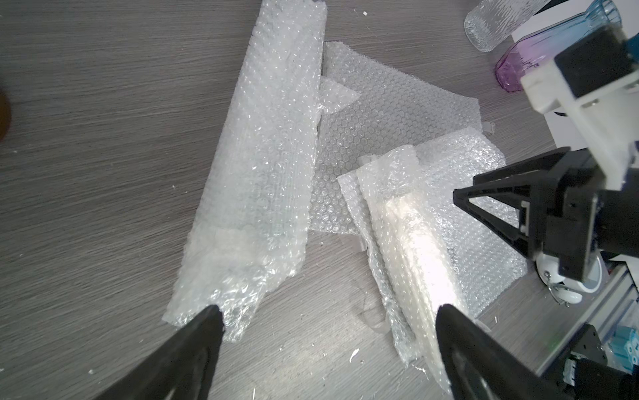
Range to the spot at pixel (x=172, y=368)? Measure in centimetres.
Maybe 6.4 centimetres.
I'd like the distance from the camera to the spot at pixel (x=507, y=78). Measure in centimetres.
The spot at pixel (x=507, y=78) sits about 44.7 centimetres away.
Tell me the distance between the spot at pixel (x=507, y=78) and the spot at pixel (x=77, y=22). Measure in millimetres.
Best guess: 652 millimetres.
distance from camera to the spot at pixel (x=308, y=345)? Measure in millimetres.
That's 244 millimetres.
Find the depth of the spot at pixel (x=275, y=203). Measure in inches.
Approximately 6.9 inches.
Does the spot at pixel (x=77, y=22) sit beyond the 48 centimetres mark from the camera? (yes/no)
No
